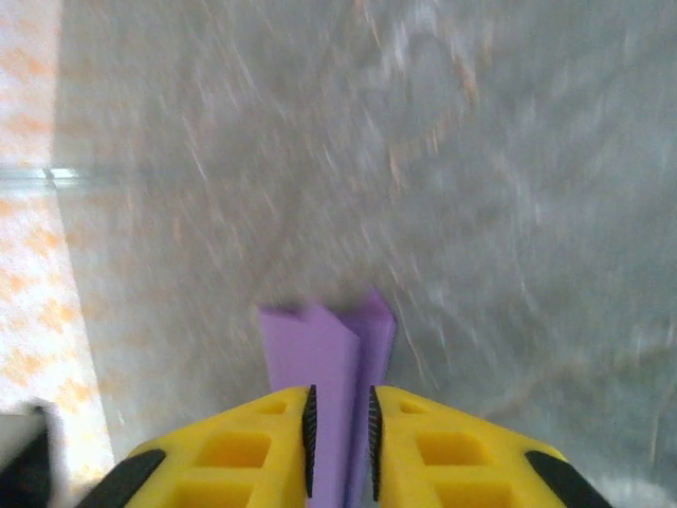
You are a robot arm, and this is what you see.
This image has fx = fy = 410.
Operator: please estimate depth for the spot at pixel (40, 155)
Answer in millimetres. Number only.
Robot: 721
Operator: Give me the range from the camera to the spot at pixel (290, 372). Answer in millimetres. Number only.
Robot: 174
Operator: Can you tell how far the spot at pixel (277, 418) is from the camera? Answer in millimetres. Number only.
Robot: 74
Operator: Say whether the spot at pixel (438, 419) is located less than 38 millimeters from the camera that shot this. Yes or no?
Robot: No.
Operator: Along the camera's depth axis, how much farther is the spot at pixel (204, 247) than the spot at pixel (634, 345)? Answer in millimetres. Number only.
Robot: 155
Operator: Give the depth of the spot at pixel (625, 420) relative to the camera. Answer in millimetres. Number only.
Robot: 81
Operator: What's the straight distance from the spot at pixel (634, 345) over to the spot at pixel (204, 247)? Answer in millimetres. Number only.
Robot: 206
